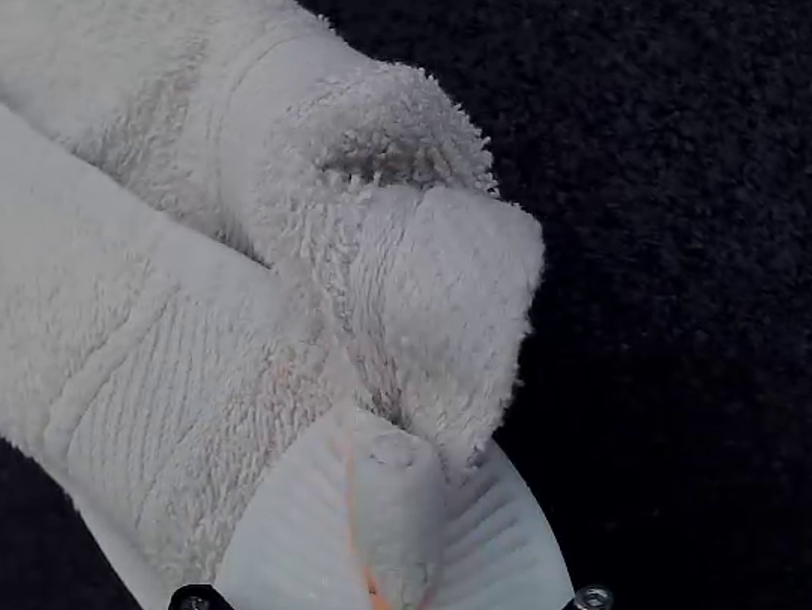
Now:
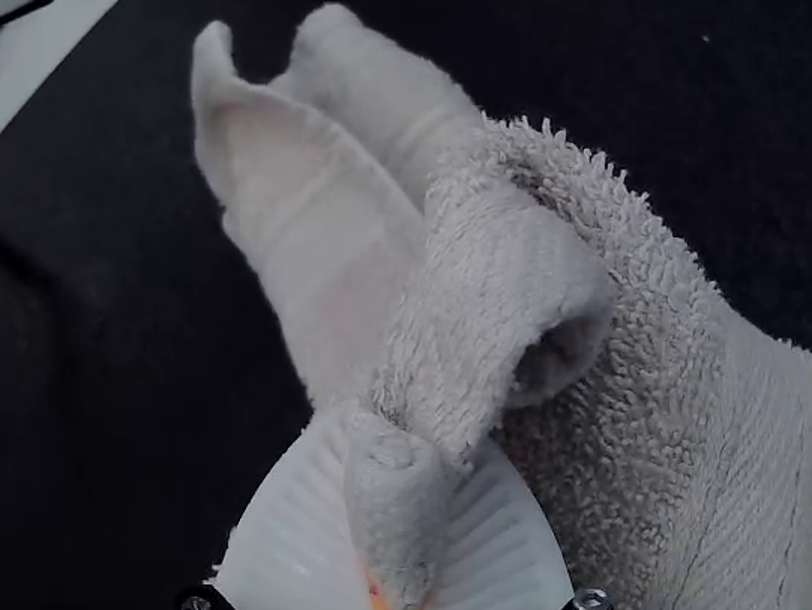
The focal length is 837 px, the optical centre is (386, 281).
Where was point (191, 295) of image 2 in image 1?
out of view
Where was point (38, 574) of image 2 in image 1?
out of view
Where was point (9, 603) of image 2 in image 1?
out of view
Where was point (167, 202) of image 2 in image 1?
out of view
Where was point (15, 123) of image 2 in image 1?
out of view
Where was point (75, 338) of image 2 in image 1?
out of view
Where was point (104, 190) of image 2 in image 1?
out of view
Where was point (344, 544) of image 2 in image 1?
moved
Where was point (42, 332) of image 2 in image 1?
out of view
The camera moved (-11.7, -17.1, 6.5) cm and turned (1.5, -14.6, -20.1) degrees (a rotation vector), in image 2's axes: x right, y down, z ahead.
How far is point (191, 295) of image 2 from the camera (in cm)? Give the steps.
Same point in image 1: out of view, so can't triangulate
Estimated depth ≈ 30.5 cm
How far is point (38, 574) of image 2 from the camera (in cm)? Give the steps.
Same point in image 1: out of view, so can't triangulate
Estimated depth ≈ 28.9 cm
